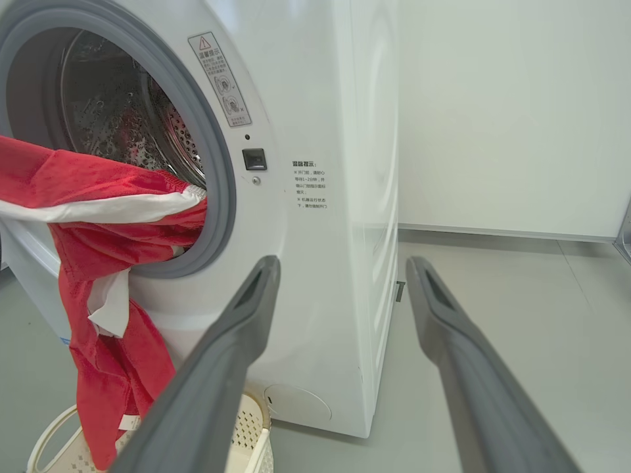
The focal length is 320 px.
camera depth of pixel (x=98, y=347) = 42 centimetres
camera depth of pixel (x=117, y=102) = 67 centimetres
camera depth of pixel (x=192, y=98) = 31 centimetres
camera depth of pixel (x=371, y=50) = 36 centimetres
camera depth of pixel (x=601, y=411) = 49 centimetres
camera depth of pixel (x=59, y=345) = 77 centimetres
